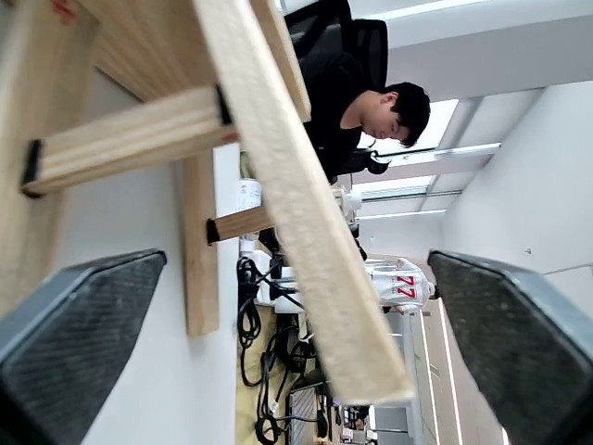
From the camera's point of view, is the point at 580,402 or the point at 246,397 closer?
the point at 580,402

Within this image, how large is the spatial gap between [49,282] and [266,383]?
527 millimetres

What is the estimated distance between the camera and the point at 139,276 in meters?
0.080

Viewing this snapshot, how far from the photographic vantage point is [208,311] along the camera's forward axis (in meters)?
0.311

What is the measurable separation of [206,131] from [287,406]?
2.286 ft

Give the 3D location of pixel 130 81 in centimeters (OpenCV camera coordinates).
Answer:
(-13.9, -13.2, 23.6)

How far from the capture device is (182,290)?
292mm

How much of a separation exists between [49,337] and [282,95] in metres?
0.099

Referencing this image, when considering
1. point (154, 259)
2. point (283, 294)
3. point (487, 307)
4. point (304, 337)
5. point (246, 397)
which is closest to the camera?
point (487, 307)

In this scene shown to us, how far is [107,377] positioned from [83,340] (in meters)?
0.014

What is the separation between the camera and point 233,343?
39.9 centimetres

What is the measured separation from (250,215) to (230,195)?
146 mm

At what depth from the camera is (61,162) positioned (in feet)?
0.419

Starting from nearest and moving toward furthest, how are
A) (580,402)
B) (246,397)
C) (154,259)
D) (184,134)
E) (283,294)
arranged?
1. (580,402)
2. (154,259)
3. (184,134)
4. (246,397)
5. (283,294)

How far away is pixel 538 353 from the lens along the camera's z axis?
0.054 meters

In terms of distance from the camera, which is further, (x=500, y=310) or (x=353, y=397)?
(x=353, y=397)

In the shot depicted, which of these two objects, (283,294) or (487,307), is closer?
(487,307)

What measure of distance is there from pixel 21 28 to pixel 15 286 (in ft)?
0.402

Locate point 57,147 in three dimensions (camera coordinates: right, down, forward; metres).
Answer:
(-0.111, -0.042, 0.130)

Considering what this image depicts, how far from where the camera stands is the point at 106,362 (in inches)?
2.65

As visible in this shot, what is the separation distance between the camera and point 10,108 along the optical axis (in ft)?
0.407

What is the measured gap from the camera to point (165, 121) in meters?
0.121

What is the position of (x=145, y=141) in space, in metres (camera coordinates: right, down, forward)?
(-0.064, -0.042, 0.121)
